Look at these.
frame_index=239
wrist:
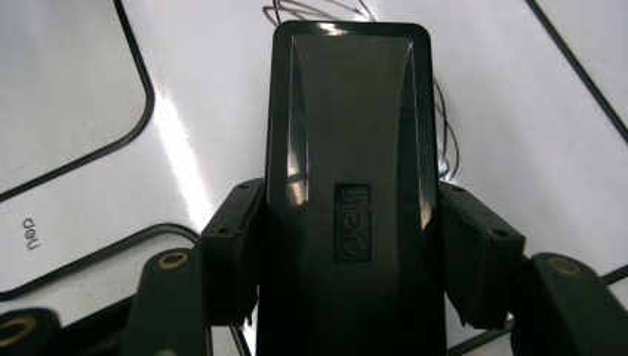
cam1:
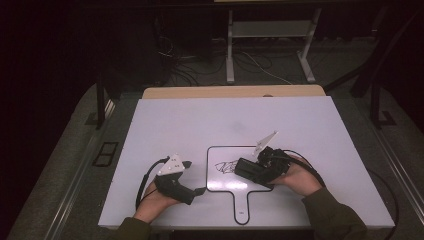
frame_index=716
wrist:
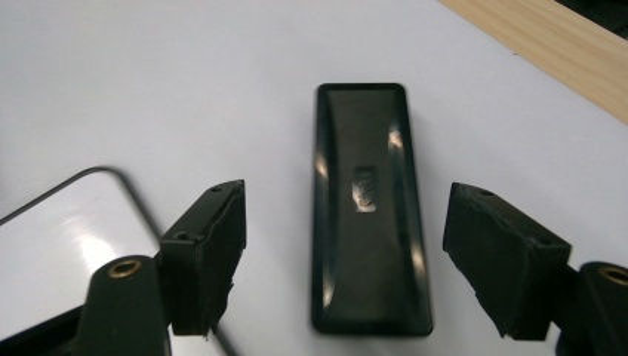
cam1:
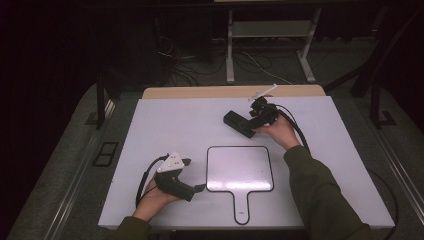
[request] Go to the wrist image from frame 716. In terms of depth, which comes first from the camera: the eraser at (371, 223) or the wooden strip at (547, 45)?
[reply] the eraser
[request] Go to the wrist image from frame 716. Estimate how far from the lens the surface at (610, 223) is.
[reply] 16.3 cm
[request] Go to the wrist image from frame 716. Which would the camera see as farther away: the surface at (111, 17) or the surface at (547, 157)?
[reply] the surface at (111, 17)
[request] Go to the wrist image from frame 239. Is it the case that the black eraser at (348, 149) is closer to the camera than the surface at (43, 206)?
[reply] yes
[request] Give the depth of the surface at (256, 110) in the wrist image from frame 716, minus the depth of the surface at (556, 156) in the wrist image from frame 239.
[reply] 8.2 cm
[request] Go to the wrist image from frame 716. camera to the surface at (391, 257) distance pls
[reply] 13.4 cm
